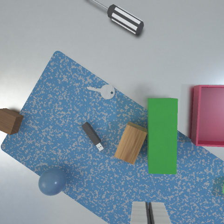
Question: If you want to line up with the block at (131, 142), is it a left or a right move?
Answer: Left.

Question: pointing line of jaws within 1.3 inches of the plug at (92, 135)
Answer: No.

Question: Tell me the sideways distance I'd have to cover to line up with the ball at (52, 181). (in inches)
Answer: 5.2 inches left.

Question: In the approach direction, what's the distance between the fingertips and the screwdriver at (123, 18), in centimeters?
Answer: ~16.9 centimeters.

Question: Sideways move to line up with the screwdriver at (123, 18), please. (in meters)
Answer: 0.023 meters left.

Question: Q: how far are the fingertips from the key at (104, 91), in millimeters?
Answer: ~208 millimeters.

